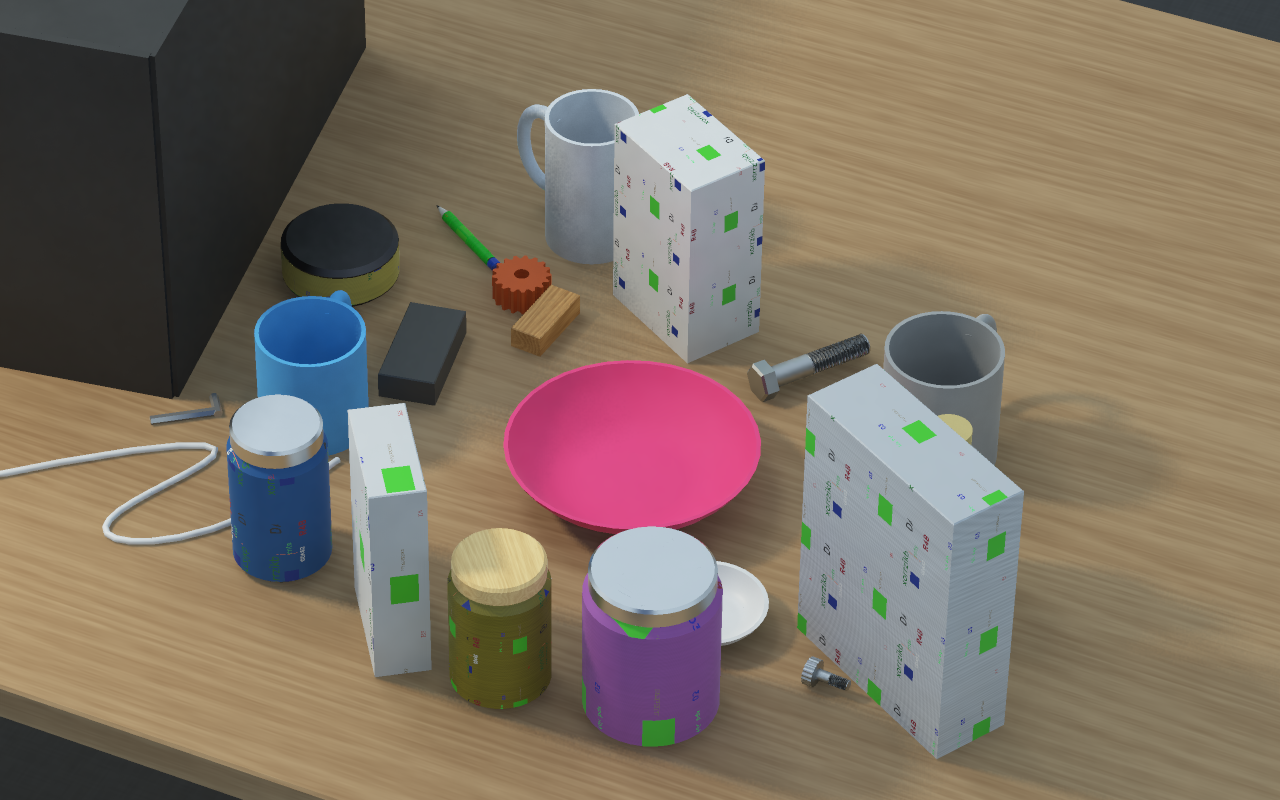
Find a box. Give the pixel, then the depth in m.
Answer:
(687, 227), 3.233 m

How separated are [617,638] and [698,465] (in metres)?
0.29

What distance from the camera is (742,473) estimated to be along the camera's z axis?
3182 mm

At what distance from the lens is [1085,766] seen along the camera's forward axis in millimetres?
3008

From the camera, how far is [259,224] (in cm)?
339.6

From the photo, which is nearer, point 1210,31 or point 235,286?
point 235,286

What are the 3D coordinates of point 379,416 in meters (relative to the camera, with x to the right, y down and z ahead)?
(-0.168, 0.011, 3.020)

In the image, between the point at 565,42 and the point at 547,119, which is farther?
the point at 565,42

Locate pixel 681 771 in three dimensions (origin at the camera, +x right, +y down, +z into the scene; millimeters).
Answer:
(27, 239, 3000)

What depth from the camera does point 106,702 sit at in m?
3.04

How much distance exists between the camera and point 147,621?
10.176 feet

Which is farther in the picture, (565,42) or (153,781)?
(153,781)

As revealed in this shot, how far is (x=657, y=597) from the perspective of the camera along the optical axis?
2.95m

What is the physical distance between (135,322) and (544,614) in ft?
1.37

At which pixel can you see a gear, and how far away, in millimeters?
(519, 283), 3345 millimeters

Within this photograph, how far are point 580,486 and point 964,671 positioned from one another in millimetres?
356

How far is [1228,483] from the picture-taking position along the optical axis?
321.9 centimetres

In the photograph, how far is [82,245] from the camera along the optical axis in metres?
3.20

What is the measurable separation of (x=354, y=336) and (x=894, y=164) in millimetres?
482
